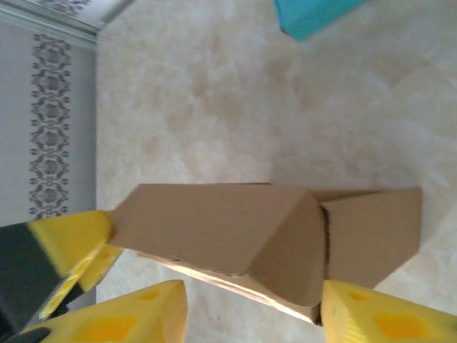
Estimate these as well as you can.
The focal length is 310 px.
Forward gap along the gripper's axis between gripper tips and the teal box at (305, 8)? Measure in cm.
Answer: Still 25.0 centimetres.
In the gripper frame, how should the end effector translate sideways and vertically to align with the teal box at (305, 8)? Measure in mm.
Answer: It's 49 millimetres right and 89 millimetres up.
